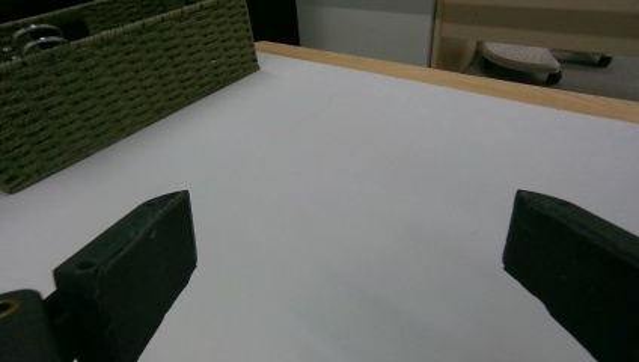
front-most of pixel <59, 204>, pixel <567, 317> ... pixel <567, 317>
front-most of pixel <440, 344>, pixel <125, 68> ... pixel <440, 344>
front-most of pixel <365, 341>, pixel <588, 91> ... pixel <365, 341>
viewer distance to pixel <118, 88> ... 40 cm
